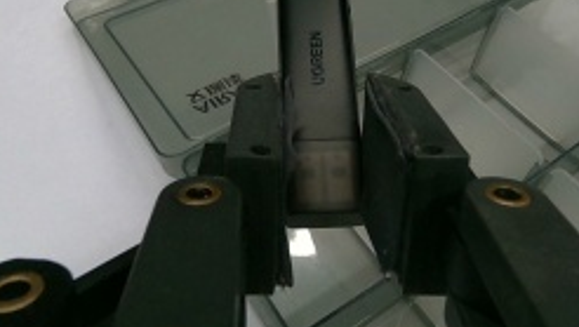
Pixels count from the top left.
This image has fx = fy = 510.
the point at column 107, row 158 or the point at column 420, row 156 farther away - The point at column 107, row 158
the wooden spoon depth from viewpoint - No wooden spoon visible
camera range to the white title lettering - Not in frame
small black adapter pixel - column 316, row 99
direct distance the point at column 302, row 325–the point at column 107, row 215 - 3 inches
